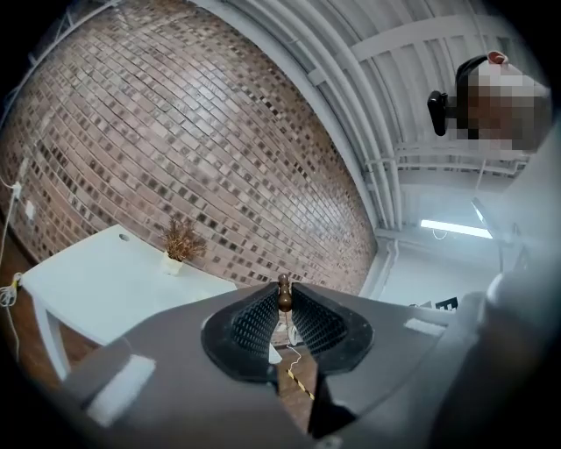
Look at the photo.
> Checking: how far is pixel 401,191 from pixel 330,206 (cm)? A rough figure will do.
164
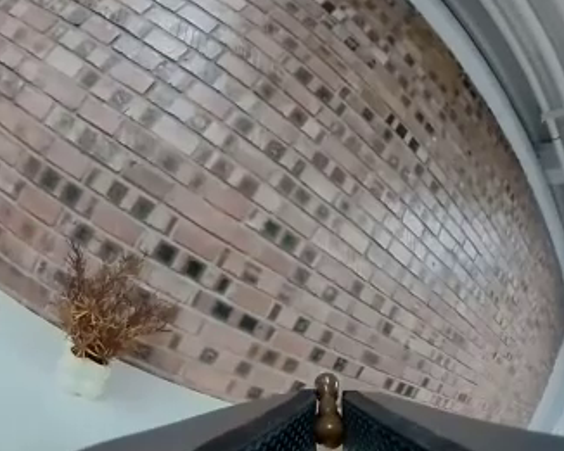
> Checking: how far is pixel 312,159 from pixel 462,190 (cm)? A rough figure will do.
70
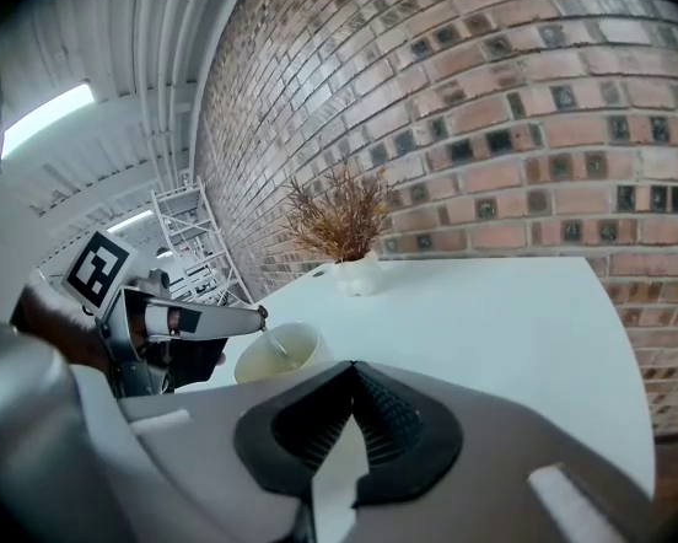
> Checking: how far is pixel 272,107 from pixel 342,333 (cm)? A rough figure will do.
85
